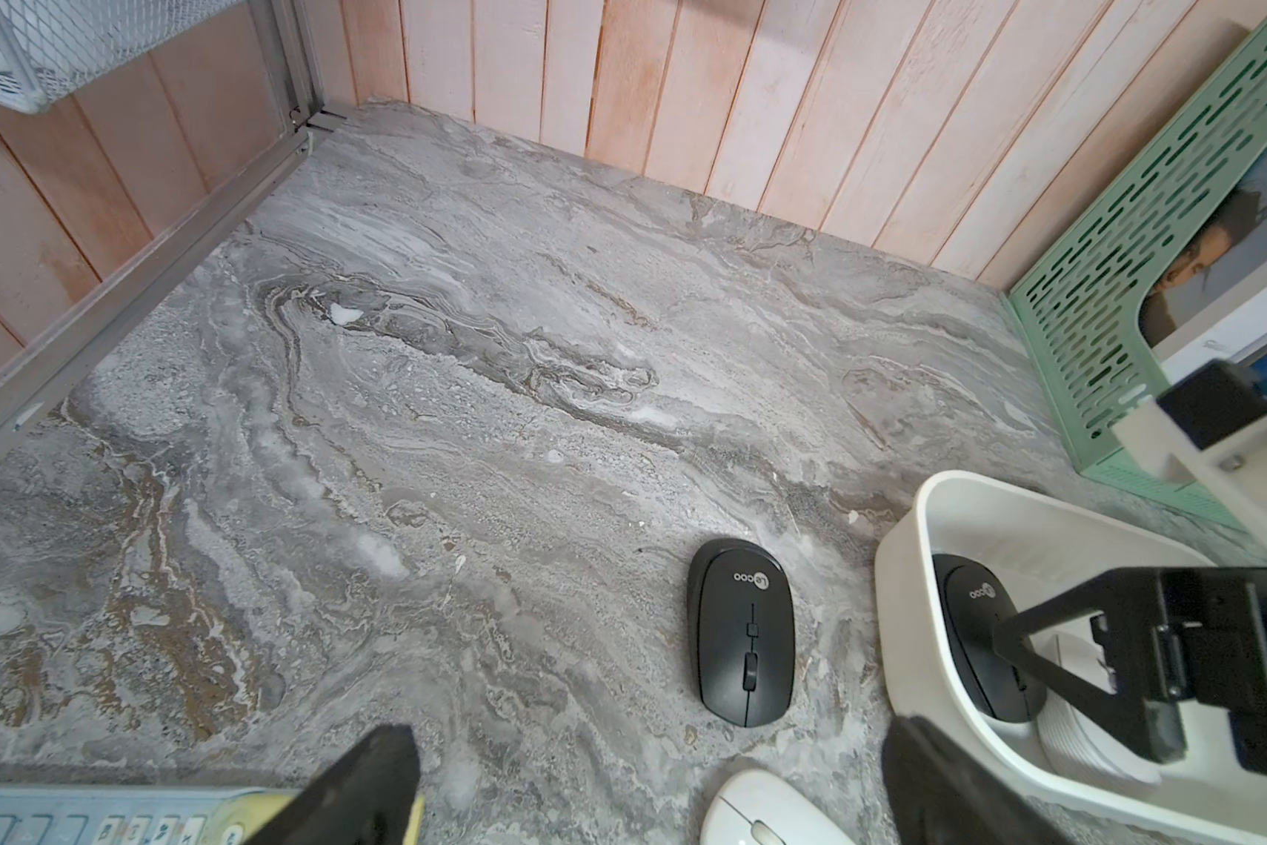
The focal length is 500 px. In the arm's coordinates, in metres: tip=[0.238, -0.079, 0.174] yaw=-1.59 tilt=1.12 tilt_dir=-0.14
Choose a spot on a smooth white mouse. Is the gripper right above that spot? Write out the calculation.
Smooth white mouse: at (773, 844)
Where the gripper would land: (563, 803)
Gap right in the image ≈ 0.091 m
Gap up in the image ≈ -0.014 m
Image right, in the arm's axes = (cos(yaw), sin(yaw)) = (cos(-1.59), sin(-1.59)) = (-0.019, -1.000)
Image up, in the arm's axes = (-sin(yaw), cos(yaw)) = (1.000, -0.019)
Move = gap right × image right + gap up × image up = 0.091 × (-0.019, -1.000) + (-0.014) × (1.000, -0.019) = (-0.016, -0.091) m
New position = tip + move = (0.238, -0.079) + (-0.016, -0.091) = (0.222, -0.170) m
Length of the move = √((-0.016)² + (-0.091)²) = 0.092 m
Lined up (within 0.02 m)? 0.092 ≥ 0.02, so no
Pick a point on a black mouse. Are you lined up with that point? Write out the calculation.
Black mouse: at (739, 591)
Where the gripper would land: (563, 803)
Gap right in the image ≈ 0.082 m
Gap up in the image ≈ 0.090 m
Image right, in the arm's axes = (cos(yaw), sin(yaw)) = (cos(-1.59), sin(-1.59)) = (-0.019, -1.000)
Image up, in the arm's axes = (-sin(yaw), cos(yaw)) = (1.000, -0.019)
Move = gap right × image right + gap up × image up = 0.082 × (-0.019, -1.000) + 0.090 × (1.000, -0.019) = (0.088, -0.084) m
New position = tip + move = (0.238, -0.079) + (0.088, -0.084) = (0.326, -0.163) m
Length of the move = √(0.088² + (-0.084)²) = 0.122 m
Lined up (within 0.02 m)? 0.122 ≥ 0.02, so no
